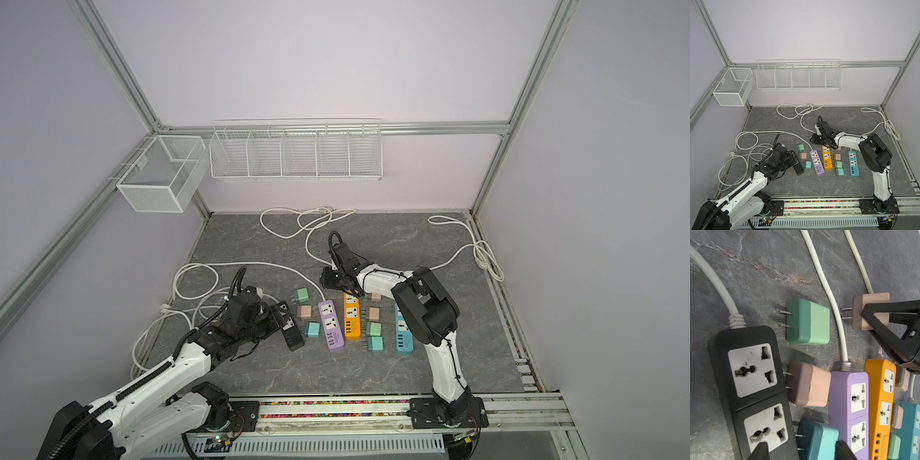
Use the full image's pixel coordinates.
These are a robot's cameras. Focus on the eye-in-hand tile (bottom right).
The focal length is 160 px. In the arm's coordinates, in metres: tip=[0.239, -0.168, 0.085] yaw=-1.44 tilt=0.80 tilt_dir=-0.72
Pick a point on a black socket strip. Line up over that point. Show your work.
Black socket strip: at (752, 394)
Where the gripper would land: (764, 429)
Error right in the picture ≈ -0.011 m
Error up in the picture ≈ 0.028 m
Picture right, in the arm's axes = (cos(yaw), sin(yaw)) = (cos(-1.44), sin(-1.44)) = (0.130, -0.991)
Picture up, in the arm's axes = (-sin(yaw), cos(yaw)) = (0.991, 0.130)
Move = error right × picture right + error up × picture up = -0.011 × (0.130, -0.991) + 0.028 × (0.991, 0.130) = (0.026, 0.015) m
New position = tip + move = (0.239, -0.168) + (0.026, 0.015) = (0.265, -0.153) m
Distance to move = √(0.026² + 0.015²) = 0.030 m
Already lined up (within 0.02 m)? 0.030 ≥ 0.02, so no
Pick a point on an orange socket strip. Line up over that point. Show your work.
Orange socket strip: at (881, 408)
Where the gripper would land: (764, 429)
Error right in the picture ≈ 0.194 m
Error up in the picture ≈ -0.013 m (measured in the arm's xy plane; from this camera angle, the point appears above the landing spot)
Picture right, in the arm's axes = (cos(yaw), sin(yaw)) = (cos(-1.44), sin(-1.44)) = (0.130, -0.991)
Picture up, in the arm's axes = (-sin(yaw), cos(yaw)) = (0.991, 0.130)
Move = error right × picture right + error up × picture up = 0.194 × (0.130, -0.991) + (-0.013) × (0.991, 0.130) = (0.012, -0.194) m
New position = tip + move = (0.239, -0.168) + (0.012, -0.194) = (0.251, -0.362) m
Distance to move = √(0.012² + (-0.194)²) = 0.194 m
Already lined up (within 0.02 m)? 0.194 ≥ 0.02, so no
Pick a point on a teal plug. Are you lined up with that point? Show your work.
Teal plug: at (816, 444)
Where the gripper would land: (764, 429)
Error right in the picture ≈ 0.062 m
Error up in the picture ≈ -0.030 m
Picture right, in the arm's axes = (cos(yaw), sin(yaw)) = (cos(-1.44), sin(-1.44)) = (0.130, -0.991)
Picture up, in the arm's axes = (-sin(yaw), cos(yaw)) = (0.991, 0.130)
Move = error right × picture right + error up × picture up = 0.062 × (0.130, -0.991) + (-0.030) × (0.991, 0.130) = (-0.022, -0.065) m
New position = tip + move = (0.239, -0.168) + (-0.022, -0.065) = (0.217, -0.233) m
Distance to move = √((-0.022)² + (-0.065)²) = 0.069 m
Lined up (within 0.02 m)? 0.069 ≥ 0.02, so no
